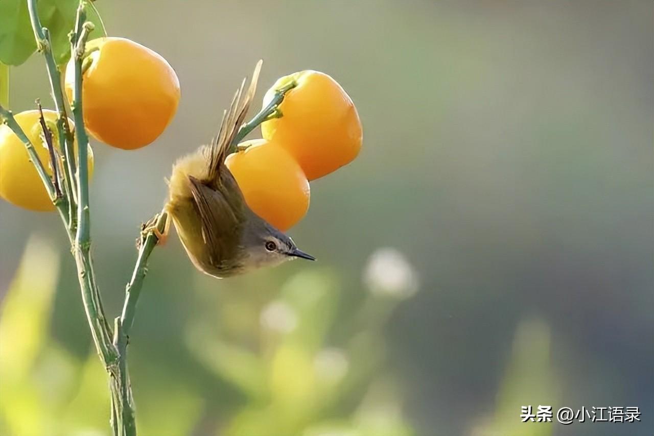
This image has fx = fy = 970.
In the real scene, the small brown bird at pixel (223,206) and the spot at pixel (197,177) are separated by 1.4 centimetres, point to point.
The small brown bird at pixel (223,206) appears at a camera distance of 36.8 centimetres.
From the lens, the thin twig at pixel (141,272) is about 35.8 centimetres away.
